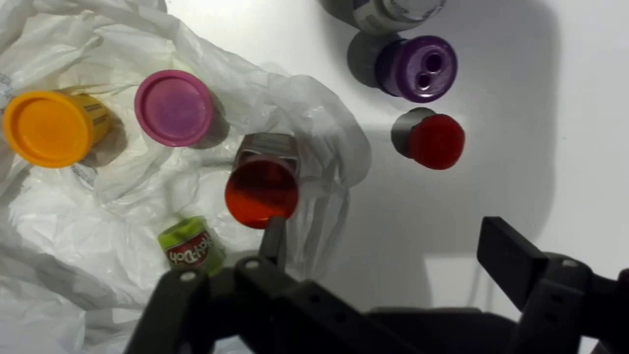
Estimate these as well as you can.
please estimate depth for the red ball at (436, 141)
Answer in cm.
28.7 cm, roughly.
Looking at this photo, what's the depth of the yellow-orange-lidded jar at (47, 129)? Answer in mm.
I'd estimate 239 mm.
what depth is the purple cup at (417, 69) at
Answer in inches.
I'd estimate 9.7 in.
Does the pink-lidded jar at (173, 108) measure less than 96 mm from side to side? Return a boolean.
true
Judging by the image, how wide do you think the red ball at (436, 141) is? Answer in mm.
About 43 mm across.
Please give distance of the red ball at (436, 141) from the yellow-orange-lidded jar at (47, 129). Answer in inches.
The distance is about 10.9 in.
